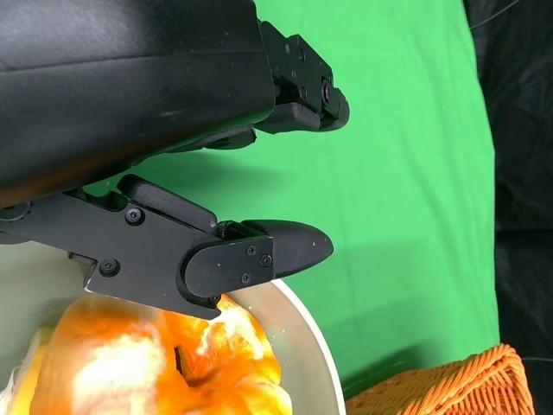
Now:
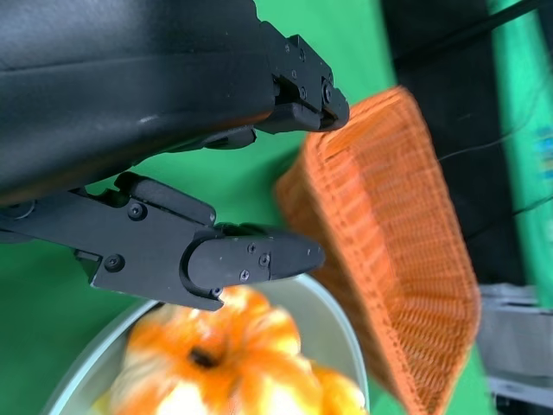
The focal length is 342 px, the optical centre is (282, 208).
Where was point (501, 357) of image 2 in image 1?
out of view
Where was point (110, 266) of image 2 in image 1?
on the gripper
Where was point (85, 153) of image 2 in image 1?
on the gripper
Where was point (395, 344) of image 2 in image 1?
out of view
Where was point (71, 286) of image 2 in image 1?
out of view
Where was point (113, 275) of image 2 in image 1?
on the gripper
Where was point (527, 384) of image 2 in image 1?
out of view
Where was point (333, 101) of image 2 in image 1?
on the gripper
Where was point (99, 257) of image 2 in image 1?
on the gripper
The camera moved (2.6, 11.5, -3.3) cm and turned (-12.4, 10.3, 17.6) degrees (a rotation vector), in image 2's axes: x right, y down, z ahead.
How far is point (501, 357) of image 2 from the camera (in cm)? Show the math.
Same point in image 1: out of view, so can't triangulate
Estimated depth ≈ 110.9 cm
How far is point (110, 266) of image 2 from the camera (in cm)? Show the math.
Same point in image 1: it moves with the camera, so can't triangulate
Estimated depth ≈ 9.2 cm
